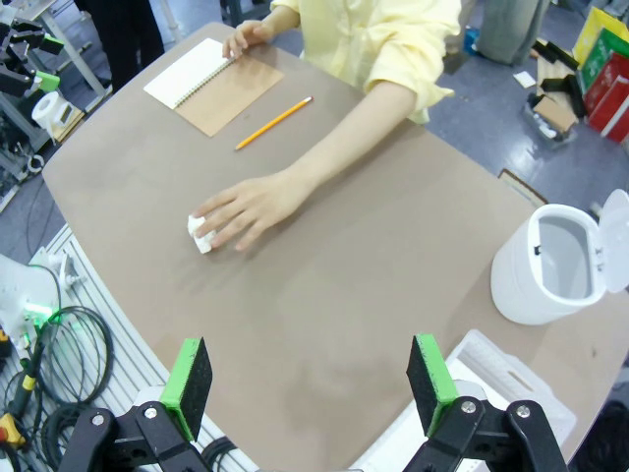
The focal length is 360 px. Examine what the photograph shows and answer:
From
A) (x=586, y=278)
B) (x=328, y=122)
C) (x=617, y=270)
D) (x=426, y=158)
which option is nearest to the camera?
(x=617, y=270)

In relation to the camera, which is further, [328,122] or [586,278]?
[328,122]

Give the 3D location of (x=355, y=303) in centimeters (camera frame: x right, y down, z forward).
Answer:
(5.8, 8.3, 50.6)

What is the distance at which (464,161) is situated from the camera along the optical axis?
57.7 centimetres

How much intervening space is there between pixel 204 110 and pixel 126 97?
24.7 centimetres

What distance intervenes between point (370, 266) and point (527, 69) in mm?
2128

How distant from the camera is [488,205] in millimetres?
543

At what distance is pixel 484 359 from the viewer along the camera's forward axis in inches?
16.88

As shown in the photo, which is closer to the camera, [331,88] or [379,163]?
[379,163]

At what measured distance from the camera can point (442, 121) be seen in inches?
65.98

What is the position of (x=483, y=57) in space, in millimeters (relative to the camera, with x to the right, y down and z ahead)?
(1050, -1170, 1838)

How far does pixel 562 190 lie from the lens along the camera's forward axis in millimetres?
1483

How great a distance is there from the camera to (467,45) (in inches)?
72.20

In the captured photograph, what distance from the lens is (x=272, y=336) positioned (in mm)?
499

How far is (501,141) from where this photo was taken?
1.610 meters

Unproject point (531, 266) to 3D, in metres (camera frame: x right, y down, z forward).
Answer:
(0.257, 0.026, 0.369)

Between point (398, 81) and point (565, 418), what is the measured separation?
1.833ft

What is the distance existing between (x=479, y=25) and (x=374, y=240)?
2.321 metres

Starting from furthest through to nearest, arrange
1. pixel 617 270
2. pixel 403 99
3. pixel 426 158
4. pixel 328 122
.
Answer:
pixel 328 122 → pixel 426 158 → pixel 403 99 → pixel 617 270

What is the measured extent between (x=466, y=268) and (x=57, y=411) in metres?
0.860

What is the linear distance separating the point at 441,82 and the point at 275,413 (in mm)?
1909

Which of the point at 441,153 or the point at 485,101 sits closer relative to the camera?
the point at 441,153

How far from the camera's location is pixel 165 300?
1.748ft
